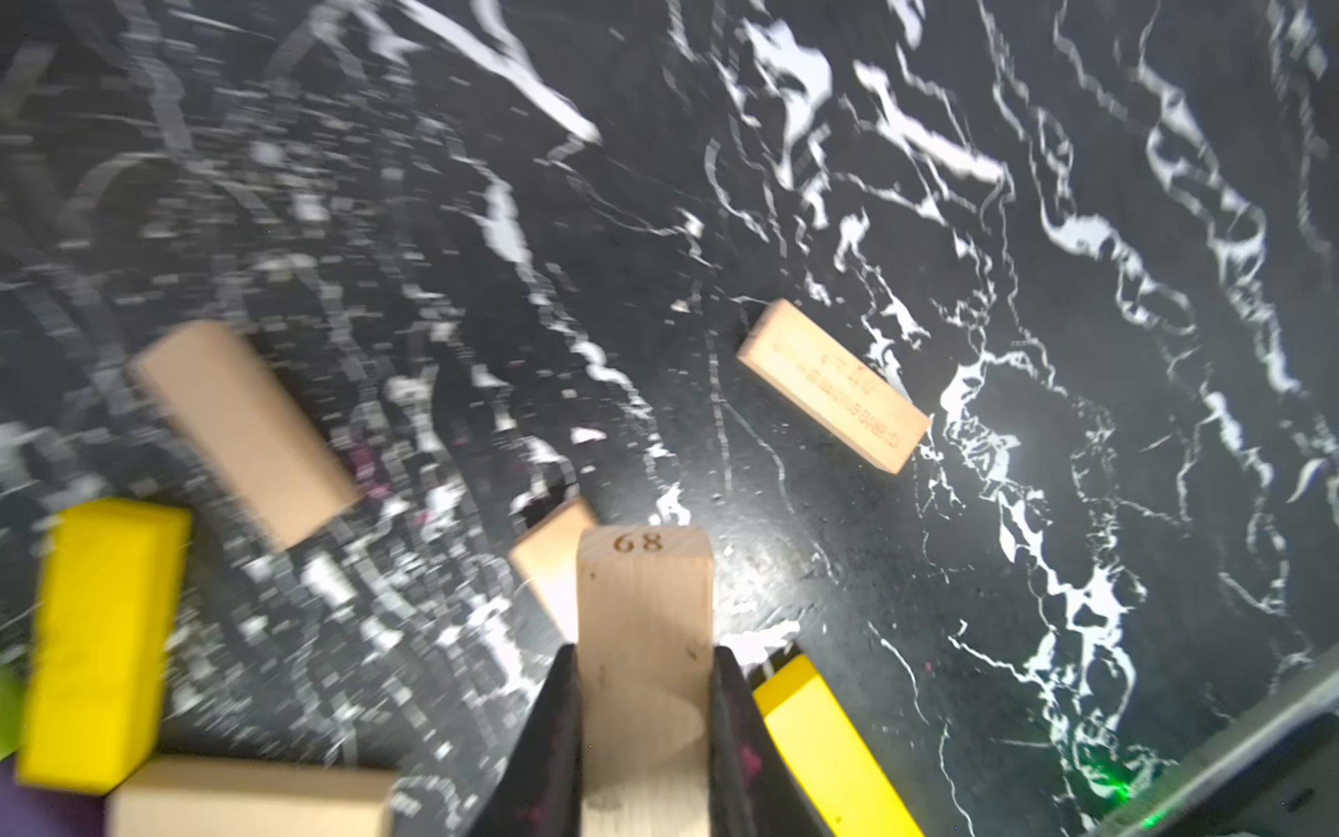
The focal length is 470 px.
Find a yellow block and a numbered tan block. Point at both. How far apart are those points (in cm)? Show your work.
Yellow block: at (118, 553), depth ≈ 15.9 cm
Numbered tan block: at (792, 353), depth ≈ 17.6 cm
Gap in the image plane ≈ 24.3 cm
Depth gap = 17.6 - 15.9 = 1.7 cm
Straight-line distance = sqrt(gap in the image plane^2 + depth gap^2) = sqrt(24.3^2 + 1.7^2) = 24.4 cm
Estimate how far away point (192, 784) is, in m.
0.170
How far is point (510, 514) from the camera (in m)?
0.184
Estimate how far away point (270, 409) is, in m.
0.162
